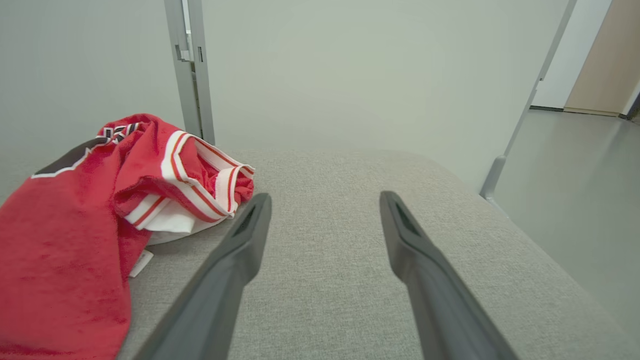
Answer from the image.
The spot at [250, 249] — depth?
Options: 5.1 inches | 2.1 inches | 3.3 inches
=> 3.3 inches
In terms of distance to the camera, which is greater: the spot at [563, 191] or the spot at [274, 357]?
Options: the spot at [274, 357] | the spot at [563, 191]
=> the spot at [563, 191]
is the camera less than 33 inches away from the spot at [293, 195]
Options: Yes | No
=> Yes
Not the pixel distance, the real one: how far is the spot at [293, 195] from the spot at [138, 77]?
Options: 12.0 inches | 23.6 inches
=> 23.6 inches
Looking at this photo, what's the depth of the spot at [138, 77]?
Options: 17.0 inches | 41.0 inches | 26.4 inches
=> 26.4 inches
